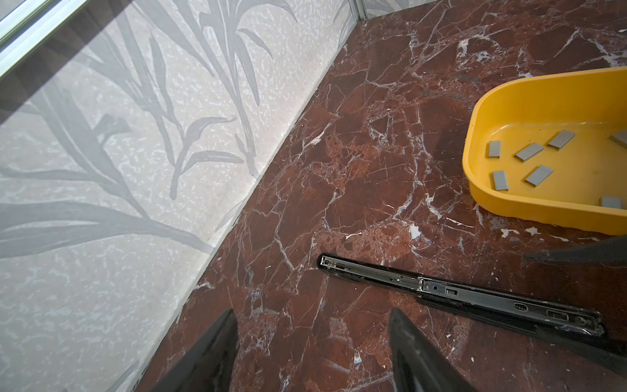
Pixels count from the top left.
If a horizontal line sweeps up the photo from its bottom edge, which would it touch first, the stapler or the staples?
the stapler
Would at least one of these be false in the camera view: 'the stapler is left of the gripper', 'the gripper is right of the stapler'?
yes
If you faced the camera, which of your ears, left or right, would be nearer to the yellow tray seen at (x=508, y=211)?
left
